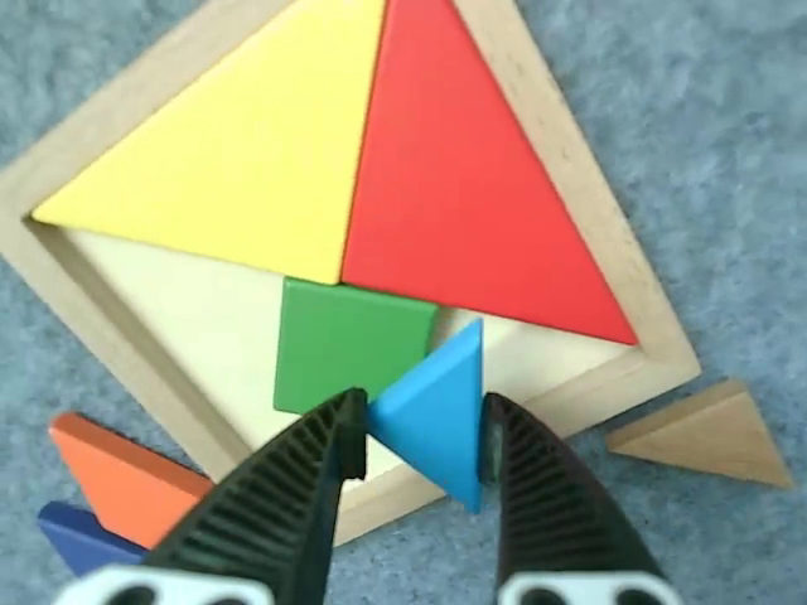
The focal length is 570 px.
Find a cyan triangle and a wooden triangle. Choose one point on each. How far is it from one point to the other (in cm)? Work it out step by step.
Cyan triangle: at (435, 422), depth ≈ 11.6 cm
Wooden triangle: at (706, 435), depth ≈ 13.5 cm
Offset across the image ≈ 6.5 cm
Depth offset = 13.5 - 11.6 = 1.9 cm
Total distance = √(offset across the image² + depth offset²) = √(6.5² + 1.9²) = 6.8 cm
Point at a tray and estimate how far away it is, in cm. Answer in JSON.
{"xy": [618, 252], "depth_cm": 11.9}
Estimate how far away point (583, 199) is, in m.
0.115
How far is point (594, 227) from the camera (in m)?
0.117
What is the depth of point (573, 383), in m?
0.137
